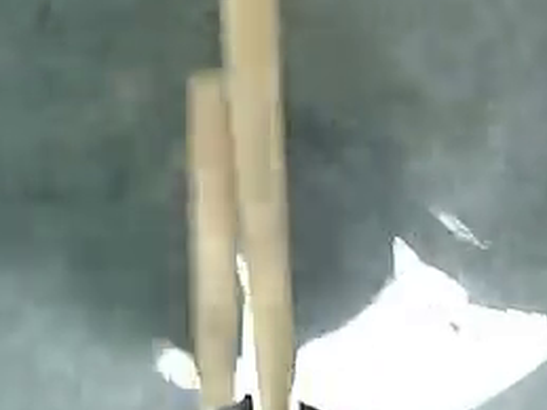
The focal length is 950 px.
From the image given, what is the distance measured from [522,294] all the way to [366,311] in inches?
0.82

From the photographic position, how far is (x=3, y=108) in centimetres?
11.1

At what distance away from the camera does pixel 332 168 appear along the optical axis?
0.380 feet

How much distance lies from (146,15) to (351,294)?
4.3cm

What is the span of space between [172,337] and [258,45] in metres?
0.040

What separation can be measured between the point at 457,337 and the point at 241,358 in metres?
0.029

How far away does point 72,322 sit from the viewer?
4.84 inches

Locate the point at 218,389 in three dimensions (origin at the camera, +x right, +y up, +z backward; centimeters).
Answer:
(-0.7, -2.5, -12.8)

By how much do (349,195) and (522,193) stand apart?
22mm

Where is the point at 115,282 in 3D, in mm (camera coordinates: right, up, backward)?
(-20, -10, -121)

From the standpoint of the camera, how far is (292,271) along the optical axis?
121mm

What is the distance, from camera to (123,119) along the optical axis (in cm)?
11.2

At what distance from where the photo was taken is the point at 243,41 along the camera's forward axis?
108mm

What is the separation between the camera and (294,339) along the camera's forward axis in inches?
4.83

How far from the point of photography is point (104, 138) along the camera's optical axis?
113 millimetres

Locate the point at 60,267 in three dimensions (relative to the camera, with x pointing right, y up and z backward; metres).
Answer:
(-0.026, -0.008, -0.120)

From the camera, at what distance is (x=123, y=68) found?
0.109m
